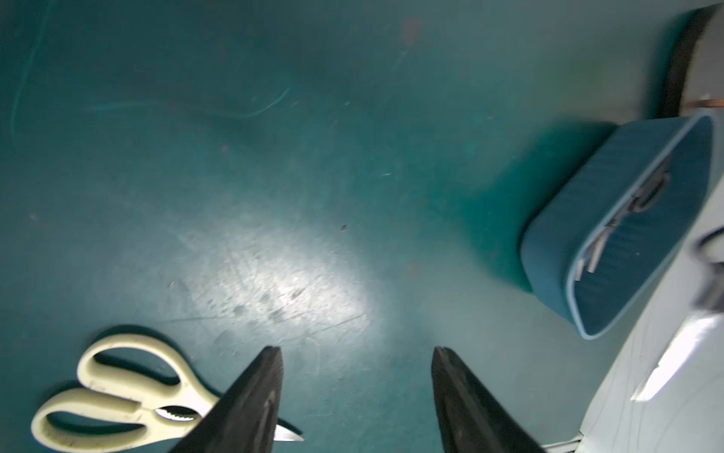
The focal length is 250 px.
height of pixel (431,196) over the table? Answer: 0.0in.
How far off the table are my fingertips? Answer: 4.6in.
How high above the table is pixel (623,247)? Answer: 1.1in.
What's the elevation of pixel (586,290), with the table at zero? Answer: 1.0in.
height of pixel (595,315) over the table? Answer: 1.9in.
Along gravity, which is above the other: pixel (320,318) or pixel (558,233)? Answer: Pixel (558,233).
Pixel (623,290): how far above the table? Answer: 2.1in.
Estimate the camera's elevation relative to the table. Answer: 7.3in.
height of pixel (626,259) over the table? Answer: 1.5in.
